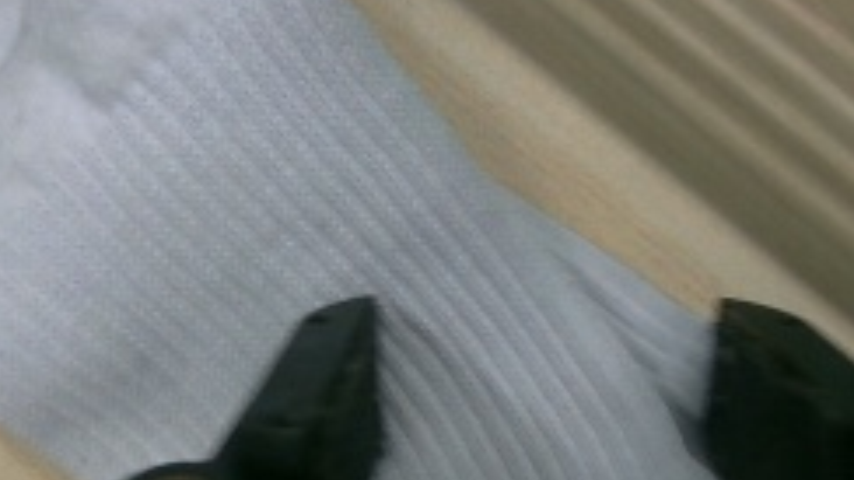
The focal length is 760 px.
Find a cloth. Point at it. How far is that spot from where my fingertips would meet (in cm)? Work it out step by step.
Where the fingertips would meet: at (538, 354), depth ≈ 11.2 cm
Cloth: at (96, 145), depth ≈ 10.0 cm
Forward = object depth - fingertip depth = 10.0 - 11.2 = -1.2 cm
Right of the fingertips ≈ -5.9 cm
Down from the fingertips ≈ -2.8 cm
Total distance = √(forward² + right² + down²) = √((-1.2)² + (-5.9)² + (-2.8)²) = 6.6 cm
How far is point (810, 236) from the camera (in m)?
0.12
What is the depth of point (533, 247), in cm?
9.8
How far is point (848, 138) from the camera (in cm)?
11.9
